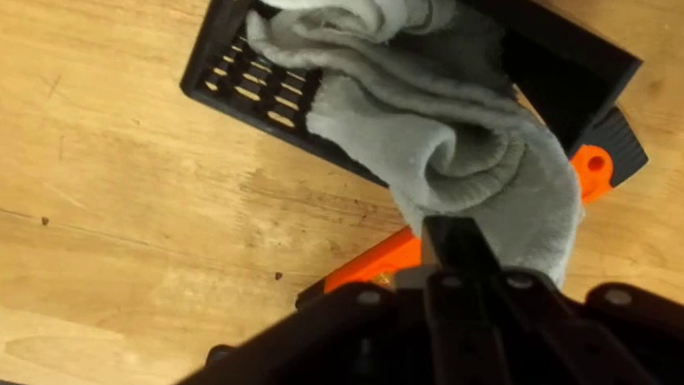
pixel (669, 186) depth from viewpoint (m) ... 0.36
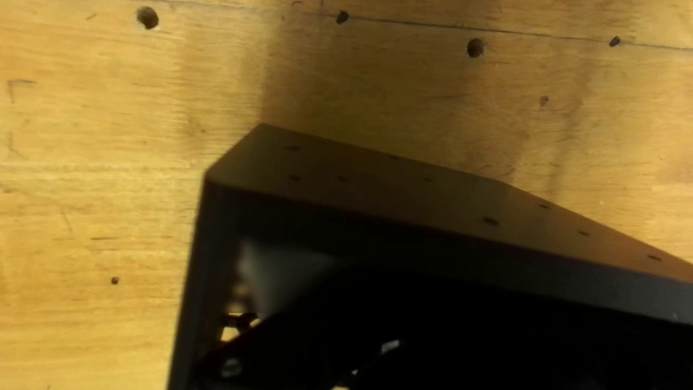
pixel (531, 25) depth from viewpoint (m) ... 0.20
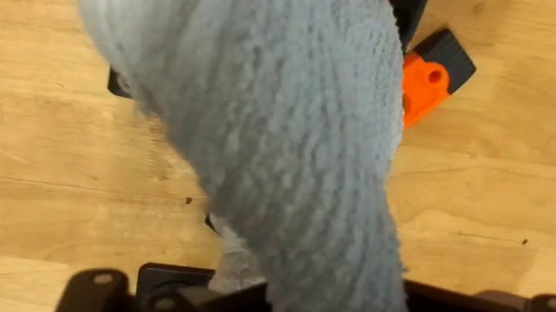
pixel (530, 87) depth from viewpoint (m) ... 0.44
